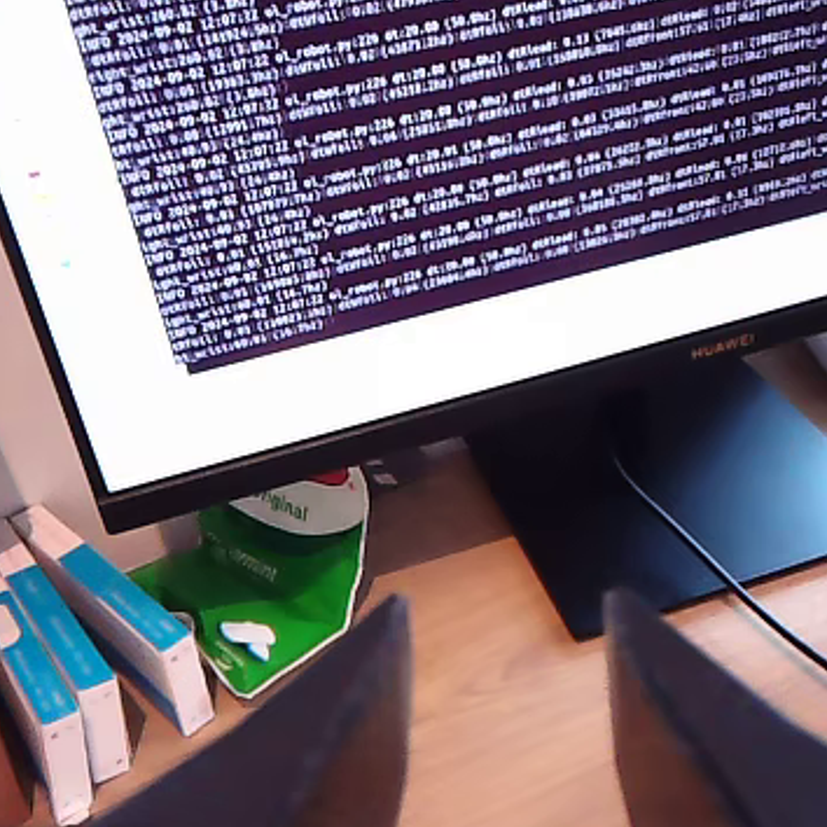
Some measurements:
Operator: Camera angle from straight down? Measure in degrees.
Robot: 57°
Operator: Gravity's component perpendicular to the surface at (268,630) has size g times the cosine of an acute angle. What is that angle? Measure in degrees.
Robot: 15°
